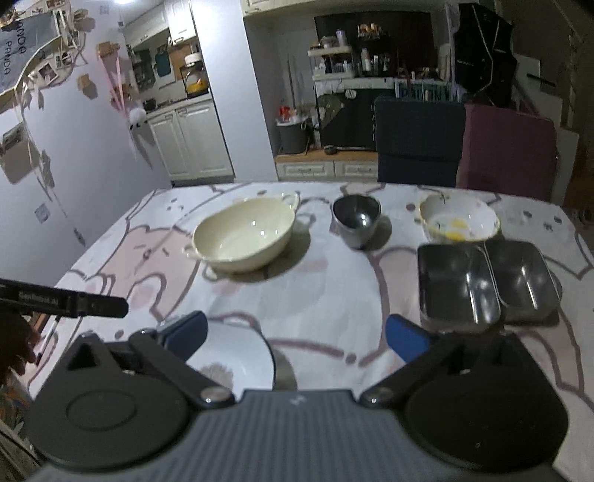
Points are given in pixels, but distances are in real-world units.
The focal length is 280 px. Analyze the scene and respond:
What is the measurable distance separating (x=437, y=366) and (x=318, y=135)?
234.1cm

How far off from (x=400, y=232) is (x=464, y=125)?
80.0cm

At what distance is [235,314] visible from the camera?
1.249ft

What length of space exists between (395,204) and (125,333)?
55.6cm

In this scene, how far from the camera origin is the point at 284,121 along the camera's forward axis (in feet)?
6.820

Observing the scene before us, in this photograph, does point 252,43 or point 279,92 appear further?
point 279,92

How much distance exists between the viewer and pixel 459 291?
341mm

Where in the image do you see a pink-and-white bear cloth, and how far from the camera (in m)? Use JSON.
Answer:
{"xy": [327, 282], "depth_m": 0.402}

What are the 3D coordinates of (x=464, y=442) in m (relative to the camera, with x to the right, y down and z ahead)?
(0.032, 0.036, 0.036)

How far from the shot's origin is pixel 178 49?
192.2cm

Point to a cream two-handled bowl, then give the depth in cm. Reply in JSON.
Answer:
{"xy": [245, 232], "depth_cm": 53.4}

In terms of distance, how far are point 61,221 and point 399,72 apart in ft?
7.277

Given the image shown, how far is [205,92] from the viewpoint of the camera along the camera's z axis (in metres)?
2.017

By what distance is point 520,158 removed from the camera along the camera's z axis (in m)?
1.346

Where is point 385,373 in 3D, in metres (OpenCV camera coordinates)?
(0.098, 0.136, 0.276)

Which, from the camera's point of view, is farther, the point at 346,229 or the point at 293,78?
the point at 293,78

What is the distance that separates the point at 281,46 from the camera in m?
1.950

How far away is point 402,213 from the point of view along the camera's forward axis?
0.503 metres

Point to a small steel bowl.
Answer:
(357, 219)

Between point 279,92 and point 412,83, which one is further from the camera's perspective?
point 279,92
